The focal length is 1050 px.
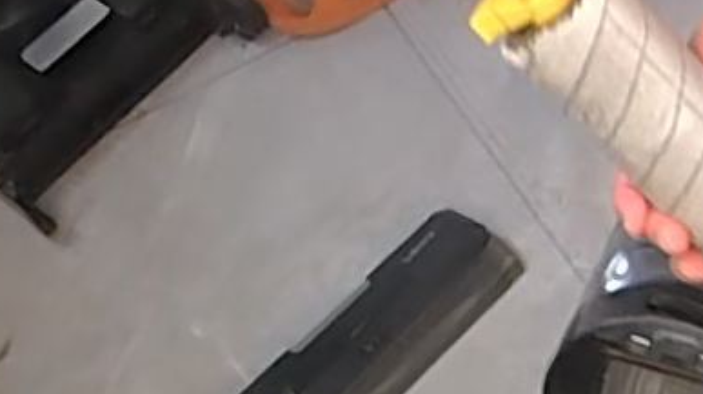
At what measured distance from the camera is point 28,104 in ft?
2.746

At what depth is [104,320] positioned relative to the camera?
798mm

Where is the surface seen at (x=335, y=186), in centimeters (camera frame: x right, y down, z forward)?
(-1.3, -0.9, 83.7)

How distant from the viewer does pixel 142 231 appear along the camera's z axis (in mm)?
830

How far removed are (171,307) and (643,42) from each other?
1.681 feet

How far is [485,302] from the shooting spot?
77.2 centimetres

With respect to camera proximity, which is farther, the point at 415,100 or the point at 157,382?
the point at 415,100

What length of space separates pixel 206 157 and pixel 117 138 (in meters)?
0.090

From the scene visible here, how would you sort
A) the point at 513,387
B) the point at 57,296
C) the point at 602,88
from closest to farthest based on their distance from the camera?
the point at 602,88, the point at 513,387, the point at 57,296

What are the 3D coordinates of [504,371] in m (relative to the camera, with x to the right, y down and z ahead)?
(0.110, 0.125, 0.747)

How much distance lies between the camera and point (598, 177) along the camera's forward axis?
31.73 inches

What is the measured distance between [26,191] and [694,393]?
0.589 meters

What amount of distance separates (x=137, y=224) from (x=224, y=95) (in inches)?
5.29

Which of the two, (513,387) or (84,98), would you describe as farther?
(84,98)

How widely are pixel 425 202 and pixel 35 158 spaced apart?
31.3 centimetres

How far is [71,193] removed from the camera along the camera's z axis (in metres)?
0.870

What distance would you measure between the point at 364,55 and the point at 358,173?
116mm

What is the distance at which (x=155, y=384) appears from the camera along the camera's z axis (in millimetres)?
771

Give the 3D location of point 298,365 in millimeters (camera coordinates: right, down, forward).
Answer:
(-37, 121, 758)

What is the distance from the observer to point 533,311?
0.771 meters

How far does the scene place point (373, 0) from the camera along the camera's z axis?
89.9cm

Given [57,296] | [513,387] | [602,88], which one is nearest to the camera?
[602,88]
